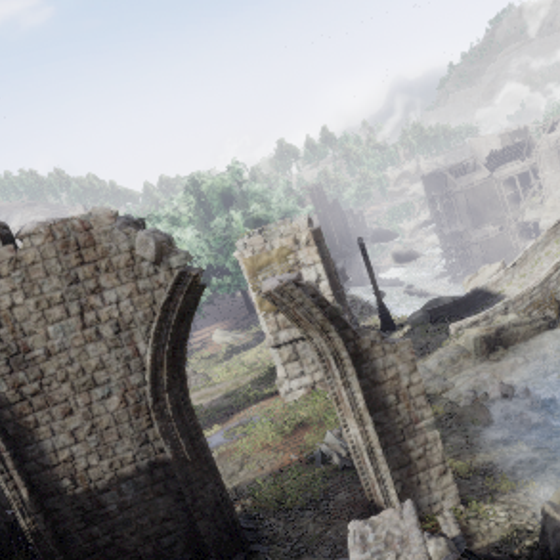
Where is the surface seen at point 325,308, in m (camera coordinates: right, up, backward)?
(0.91, -0.55, -11.49)

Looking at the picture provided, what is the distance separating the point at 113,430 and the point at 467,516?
694 cm

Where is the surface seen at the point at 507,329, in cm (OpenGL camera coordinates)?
(875, -193, -2228)

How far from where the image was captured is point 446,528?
37.3ft

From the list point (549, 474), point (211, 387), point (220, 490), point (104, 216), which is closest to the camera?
point (104, 216)

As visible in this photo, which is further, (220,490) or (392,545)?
(220,490)

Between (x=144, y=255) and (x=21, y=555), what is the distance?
10.0 meters

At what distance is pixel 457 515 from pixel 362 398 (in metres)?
3.26

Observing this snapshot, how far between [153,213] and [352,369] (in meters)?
33.8

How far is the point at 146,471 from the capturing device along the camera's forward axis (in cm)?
1179

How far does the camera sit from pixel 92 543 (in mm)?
11945

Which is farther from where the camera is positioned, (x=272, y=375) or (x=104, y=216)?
(x=272, y=375)

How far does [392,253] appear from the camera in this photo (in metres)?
65.7

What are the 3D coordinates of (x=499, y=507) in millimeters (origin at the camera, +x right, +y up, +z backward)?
(4561, -4764, -11957)

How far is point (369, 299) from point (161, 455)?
36907 mm

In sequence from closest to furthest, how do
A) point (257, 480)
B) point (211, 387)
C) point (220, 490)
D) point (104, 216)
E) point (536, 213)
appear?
point (104, 216) < point (220, 490) < point (257, 480) < point (211, 387) < point (536, 213)

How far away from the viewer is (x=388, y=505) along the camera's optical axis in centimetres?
1188

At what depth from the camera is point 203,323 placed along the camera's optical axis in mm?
60997

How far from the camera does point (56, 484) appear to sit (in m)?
11.8

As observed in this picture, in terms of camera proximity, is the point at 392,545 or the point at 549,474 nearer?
the point at 392,545

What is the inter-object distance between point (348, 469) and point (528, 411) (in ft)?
18.9

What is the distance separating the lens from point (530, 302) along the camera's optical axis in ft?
78.0

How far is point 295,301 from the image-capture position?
37.2ft
